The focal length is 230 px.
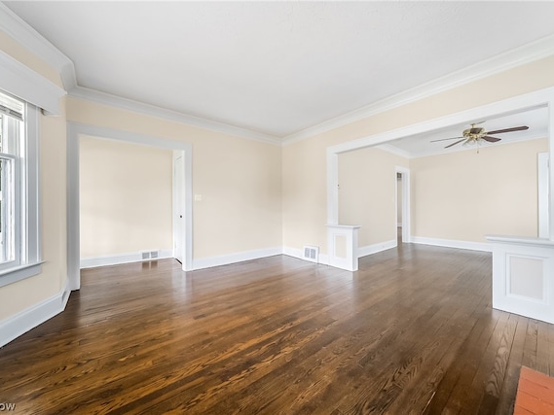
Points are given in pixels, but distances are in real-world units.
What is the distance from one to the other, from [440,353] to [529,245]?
158 centimetres

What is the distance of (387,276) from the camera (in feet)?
12.1

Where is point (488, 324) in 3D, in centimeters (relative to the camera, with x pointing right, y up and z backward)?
(200, -111, -224)

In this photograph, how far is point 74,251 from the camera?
2.88 m

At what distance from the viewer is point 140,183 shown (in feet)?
14.7

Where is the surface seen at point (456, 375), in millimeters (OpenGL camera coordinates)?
(1182, -1116, -1553)

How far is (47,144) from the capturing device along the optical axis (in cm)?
220

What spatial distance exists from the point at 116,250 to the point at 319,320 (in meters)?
4.00

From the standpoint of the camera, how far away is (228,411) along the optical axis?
1229 millimetres

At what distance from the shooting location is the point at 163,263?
14.1ft

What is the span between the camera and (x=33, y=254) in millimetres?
2021

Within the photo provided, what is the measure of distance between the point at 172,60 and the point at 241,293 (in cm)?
281

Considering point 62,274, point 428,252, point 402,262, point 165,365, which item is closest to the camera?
point 165,365

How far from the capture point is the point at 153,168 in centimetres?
464

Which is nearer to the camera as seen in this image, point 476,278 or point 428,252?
point 476,278

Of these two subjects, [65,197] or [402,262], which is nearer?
[65,197]

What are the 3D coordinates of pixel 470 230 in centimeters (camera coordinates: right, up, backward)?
(478, -58, -582)

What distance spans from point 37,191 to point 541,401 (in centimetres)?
382

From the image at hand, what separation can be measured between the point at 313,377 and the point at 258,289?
164cm

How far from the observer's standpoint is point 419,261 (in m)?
4.61

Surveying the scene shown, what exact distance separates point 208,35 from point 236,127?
2.41 meters

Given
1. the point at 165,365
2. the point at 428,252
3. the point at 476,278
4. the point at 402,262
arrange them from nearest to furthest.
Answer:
the point at 165,365 < the point at 476,278 < the point at 402,262 < the point at 428,252

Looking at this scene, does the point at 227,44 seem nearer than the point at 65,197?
Yes
